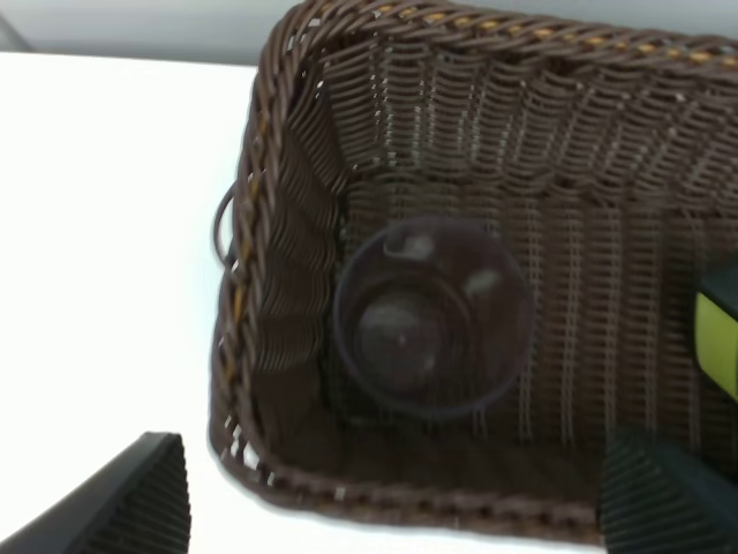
- Find the distance between point (53, 216) and the camera.
- 13.3 inches.
- Find the distance between point (399, 335) and the camera.
- 13.1 inches.
- Find the distance between point (639, 272) and the camera.
- 13.6 inches.
- Find the distance between point (290, 81) and the camera.
- 10.1 inches.
- Find the distance between point (661, 335) and the camera.
- 13.5 inches.
